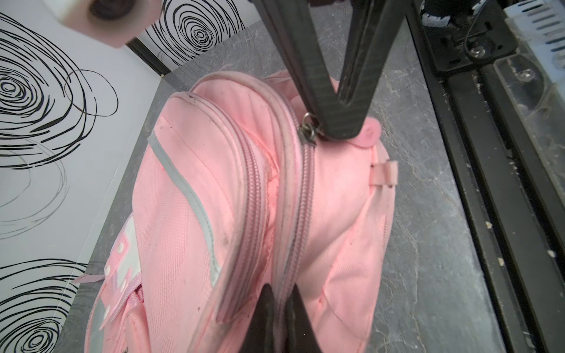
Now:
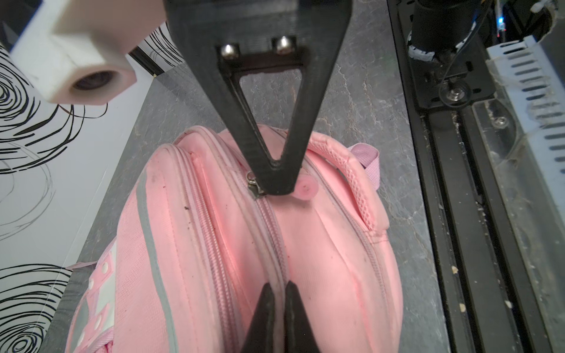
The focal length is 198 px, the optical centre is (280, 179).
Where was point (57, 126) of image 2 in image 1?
[71, 124]
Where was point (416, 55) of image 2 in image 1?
[430, 22]
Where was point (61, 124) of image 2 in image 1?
[74, 121]
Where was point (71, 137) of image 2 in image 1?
[84, 134]
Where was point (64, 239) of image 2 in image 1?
[78, 234]
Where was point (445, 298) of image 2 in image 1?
[481, 252]
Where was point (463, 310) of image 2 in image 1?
[501, 263]
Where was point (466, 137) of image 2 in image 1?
[490, 95]
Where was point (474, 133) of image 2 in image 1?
[498, 89]
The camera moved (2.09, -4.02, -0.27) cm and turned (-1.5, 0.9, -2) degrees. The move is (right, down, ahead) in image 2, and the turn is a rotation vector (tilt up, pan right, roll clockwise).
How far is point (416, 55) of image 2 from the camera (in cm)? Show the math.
In image 1: (430, 22)
Lens distortion: small, but non-square pixels can throw off triangulation
Depth by eye ≈ 26.4 cm
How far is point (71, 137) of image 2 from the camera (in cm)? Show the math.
In image 1: (84, 134)
Lens distortion: small
Corrected for the turn = (84, 134) rotated by (1.5, -0.9, 2) degrees = (78, 121)
Shift in y = 121 - 137 = -16 px
Pixels from centre = 121 - 179 = -58 px
Depth = (focal length × move down - pixels from centre × move ahead) / shift = (198 × (-4.02) - (-58) × (-0.27)) / (-16) = (-795.96 - 15.66) / (-16) = -811.62 / (-16) = 50.7 cm
